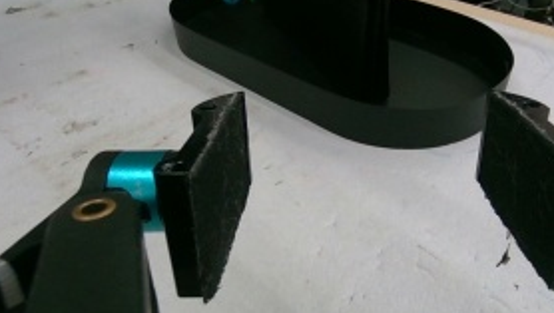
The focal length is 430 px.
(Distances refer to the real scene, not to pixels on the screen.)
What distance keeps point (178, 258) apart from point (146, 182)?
16 millimetres

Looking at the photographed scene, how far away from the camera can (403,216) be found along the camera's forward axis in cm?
21.7

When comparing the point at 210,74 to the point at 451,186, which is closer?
the point at 451,186

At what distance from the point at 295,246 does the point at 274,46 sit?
210mm

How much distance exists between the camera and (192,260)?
83mm

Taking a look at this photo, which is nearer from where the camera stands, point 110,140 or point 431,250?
point 431,250

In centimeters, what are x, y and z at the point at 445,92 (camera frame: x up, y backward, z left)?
(4.6, -29.8, -12.1)

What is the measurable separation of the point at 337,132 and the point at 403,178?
5.4 cm

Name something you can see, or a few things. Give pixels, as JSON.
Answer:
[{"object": "tray", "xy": [447, 108]}]

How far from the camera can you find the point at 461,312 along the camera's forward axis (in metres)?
0.17

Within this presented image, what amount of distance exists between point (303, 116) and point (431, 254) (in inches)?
5.00

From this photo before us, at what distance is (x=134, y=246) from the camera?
0.220 ft

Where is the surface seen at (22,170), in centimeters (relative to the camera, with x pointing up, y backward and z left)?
(-0.8, -27.3, 14.7)

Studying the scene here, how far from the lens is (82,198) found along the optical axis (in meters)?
0.08

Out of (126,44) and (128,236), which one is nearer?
(128,236)

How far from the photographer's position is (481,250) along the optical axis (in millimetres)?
196

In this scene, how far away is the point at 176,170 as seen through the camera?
0.08 meters

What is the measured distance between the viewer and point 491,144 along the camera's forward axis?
10.2cm
